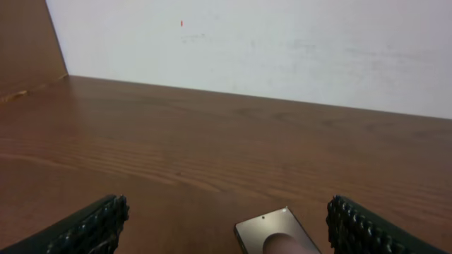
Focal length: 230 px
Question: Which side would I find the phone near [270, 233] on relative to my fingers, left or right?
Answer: right

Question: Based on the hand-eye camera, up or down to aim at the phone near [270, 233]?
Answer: down

